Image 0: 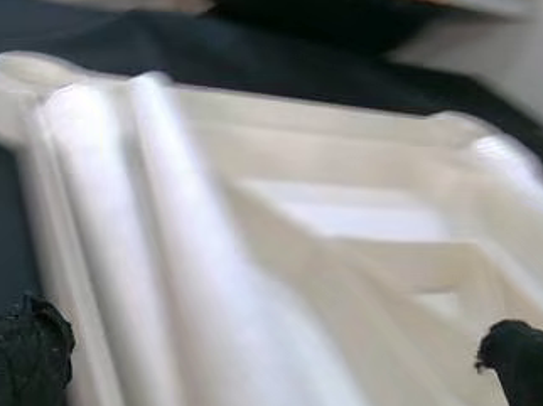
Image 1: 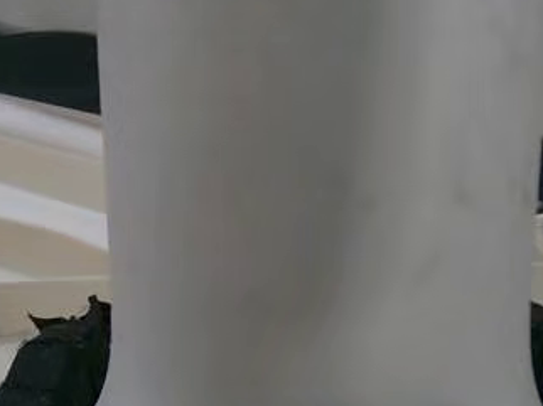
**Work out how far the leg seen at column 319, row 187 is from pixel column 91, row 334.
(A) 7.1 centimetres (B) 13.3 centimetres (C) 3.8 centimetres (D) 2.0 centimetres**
(C)

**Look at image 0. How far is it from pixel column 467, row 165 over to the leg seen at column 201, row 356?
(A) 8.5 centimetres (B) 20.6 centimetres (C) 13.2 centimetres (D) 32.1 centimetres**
(D)

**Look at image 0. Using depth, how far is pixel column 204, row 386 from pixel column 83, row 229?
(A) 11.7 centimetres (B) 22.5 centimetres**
(A)

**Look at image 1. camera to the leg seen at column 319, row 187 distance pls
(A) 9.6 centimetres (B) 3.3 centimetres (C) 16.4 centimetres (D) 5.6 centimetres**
(D)

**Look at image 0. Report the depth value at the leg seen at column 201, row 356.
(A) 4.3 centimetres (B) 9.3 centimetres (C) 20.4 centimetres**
(C)

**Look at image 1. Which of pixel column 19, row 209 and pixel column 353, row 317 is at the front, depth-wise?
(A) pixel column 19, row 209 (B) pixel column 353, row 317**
(B)

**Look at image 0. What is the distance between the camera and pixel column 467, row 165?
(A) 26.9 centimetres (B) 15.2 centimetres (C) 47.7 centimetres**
(C)

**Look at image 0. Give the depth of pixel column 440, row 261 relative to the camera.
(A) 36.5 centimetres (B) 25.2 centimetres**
(A)

